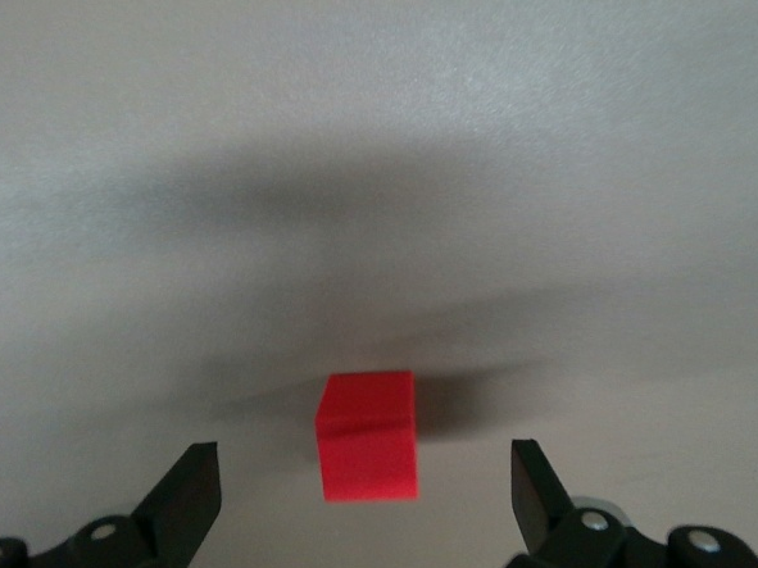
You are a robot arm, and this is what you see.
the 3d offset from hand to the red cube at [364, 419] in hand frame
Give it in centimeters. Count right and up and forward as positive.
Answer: [-0.1, 0.6, 0.9]
